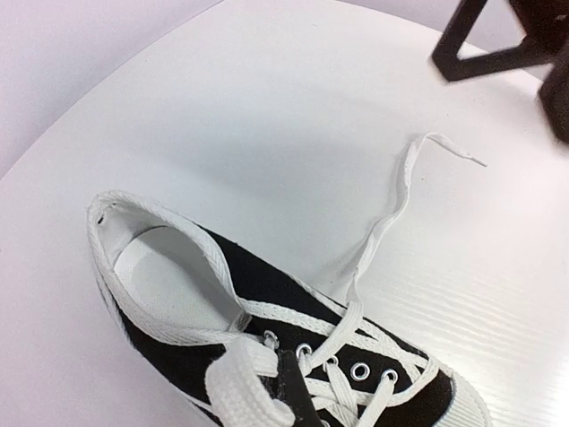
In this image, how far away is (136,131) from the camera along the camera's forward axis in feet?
0.881

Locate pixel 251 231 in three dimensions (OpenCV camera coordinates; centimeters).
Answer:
(-2.3, 1.3, 21.3)

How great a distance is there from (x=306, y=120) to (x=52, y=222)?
249mm

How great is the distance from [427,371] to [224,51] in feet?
1.275

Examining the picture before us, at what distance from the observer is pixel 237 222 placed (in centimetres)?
21.7

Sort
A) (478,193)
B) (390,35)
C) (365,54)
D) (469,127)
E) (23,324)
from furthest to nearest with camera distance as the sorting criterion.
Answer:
(390,35) → (365,54) → (469,127) → (478,193) → (23,324)

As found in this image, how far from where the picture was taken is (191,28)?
1.293ft

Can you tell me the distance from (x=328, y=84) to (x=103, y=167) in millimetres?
242

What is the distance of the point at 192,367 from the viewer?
11.1 centimetres

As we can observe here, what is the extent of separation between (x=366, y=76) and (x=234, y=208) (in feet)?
0.732

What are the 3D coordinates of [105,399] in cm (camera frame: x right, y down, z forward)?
(-11.2, 11.9, 14.6)

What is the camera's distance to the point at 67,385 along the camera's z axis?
147 millimetres

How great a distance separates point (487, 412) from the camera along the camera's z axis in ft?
0.372

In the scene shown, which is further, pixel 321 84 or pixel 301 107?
pixel 321 84

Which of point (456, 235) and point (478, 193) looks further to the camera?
point (478, 193)

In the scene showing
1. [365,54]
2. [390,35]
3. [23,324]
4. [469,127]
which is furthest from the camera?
[390,35]

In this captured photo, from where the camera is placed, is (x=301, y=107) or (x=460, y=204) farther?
(x=301, y=107)

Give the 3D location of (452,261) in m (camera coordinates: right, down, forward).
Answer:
(0.123, 0.035, 0.200)

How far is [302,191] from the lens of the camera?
0.760ft

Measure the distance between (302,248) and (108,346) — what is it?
0.148m

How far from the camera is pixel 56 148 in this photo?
26.0 centimetres

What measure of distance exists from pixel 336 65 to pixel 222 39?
6.43 inches

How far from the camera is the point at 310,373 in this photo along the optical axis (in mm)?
114
